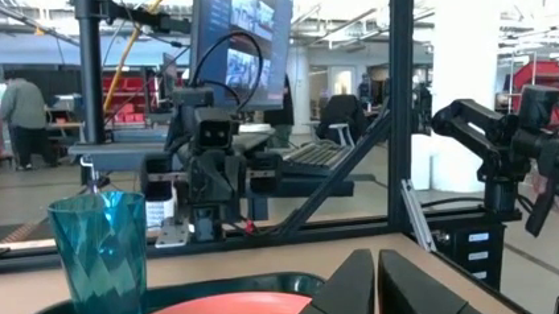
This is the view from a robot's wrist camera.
Q1. Am I to the right of the cup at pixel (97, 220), meaning I should slide left?
A1. Yes.

Q2. Approach-axis distance from fingertips to the cup, please. Tell me briefly.
A2. That'd be 12 inches.

